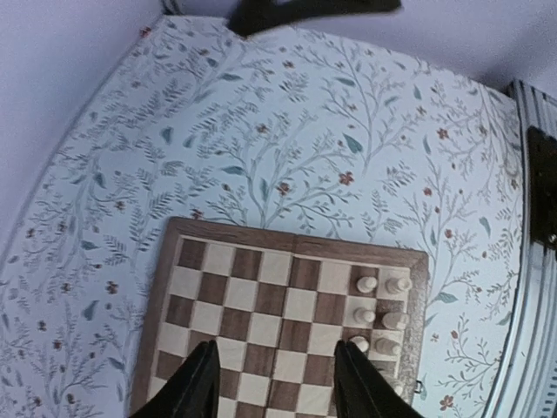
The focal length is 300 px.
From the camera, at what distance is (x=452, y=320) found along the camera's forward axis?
0.274m

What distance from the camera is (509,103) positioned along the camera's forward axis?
374 mm

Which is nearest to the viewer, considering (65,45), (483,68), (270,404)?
(270,404)

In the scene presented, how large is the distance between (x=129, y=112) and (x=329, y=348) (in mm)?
427

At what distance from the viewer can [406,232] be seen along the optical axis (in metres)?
0.316

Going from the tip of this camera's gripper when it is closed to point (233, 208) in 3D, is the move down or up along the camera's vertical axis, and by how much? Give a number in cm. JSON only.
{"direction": "up", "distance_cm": 4.8}

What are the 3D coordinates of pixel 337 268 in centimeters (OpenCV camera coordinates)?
(6.0, 6.2, 28.3)

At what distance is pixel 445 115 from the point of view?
0.370 metres

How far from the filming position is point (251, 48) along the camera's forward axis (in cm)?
44.1

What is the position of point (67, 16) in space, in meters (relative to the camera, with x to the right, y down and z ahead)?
(-0.348, -0.313, 0.340)

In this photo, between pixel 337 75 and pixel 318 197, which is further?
pixel 337 75

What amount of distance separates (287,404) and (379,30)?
54.3 centimetres

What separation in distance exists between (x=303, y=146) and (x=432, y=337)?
0.272 meters

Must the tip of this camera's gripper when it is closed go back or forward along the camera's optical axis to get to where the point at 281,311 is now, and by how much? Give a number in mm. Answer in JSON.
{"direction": "forward", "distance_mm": 178}

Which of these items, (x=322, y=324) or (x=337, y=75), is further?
(x=337, y=75)

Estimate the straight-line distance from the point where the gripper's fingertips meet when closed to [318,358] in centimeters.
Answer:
18.8

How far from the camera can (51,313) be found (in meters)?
0.307

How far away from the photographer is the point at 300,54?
427 millimetres

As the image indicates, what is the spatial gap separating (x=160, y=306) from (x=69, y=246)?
0.182m

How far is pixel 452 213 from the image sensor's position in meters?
0.318

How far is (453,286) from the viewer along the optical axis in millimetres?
287

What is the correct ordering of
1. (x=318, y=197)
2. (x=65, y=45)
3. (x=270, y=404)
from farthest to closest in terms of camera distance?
(x=65, y=45) > (x=318, y=197) > (x=270, y=404)

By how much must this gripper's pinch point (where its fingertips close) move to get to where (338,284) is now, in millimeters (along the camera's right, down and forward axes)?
(59, 25, 183)

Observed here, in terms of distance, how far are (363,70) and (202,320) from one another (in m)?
0.403

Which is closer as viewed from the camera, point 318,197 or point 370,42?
point 318,197

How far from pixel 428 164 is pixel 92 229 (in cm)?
44.9

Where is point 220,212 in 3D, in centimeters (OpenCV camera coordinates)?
(-6.5, 0.8, 34.1)
